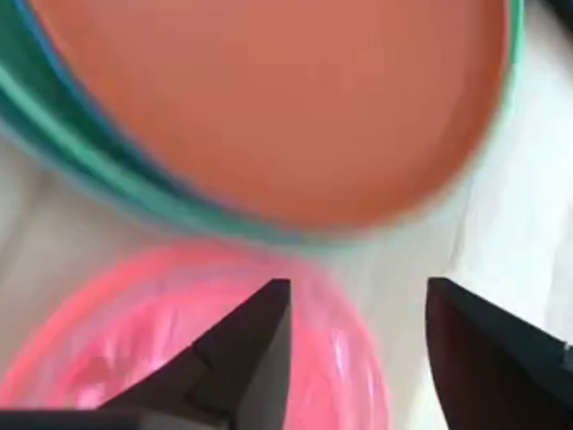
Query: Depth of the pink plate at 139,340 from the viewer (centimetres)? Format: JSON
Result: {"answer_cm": 17.6}
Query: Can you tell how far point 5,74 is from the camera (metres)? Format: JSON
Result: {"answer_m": 0.123}
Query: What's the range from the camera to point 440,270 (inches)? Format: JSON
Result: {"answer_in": 10.4}
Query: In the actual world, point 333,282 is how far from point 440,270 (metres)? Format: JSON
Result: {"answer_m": 0.068}
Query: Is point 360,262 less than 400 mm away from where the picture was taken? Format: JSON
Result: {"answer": true}
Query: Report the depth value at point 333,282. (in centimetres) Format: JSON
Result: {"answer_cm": 22.5}
